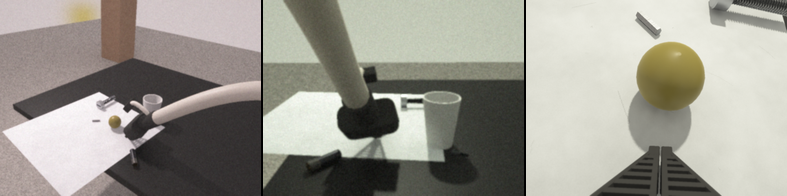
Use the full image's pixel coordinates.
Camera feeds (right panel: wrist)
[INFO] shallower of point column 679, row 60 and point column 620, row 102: point column 679, row 60
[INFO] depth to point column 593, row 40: 6.9 inches
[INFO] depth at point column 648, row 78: 4.7 inches
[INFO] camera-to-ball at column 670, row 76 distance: 4.5 inches
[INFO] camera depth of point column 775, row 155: 5.9 inches
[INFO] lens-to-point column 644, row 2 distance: 8.5 inches
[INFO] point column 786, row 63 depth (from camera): 8.1 inches
